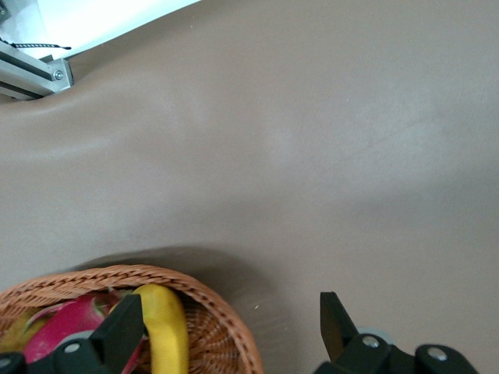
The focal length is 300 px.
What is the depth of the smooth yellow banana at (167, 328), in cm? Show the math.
Physical size ~ 3.9 cm
Endpoints: (148, 333), (186, 324)
Size in the image = sqrt((186 - 148)**2 + (333 - 324)**2) = 39 px
Depth = focal length * physical size / size in the image = 300 * 3.9 / 39 = 30.0 cm
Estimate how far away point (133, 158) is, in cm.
36.6
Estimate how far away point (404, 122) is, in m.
0.334
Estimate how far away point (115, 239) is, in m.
0.371
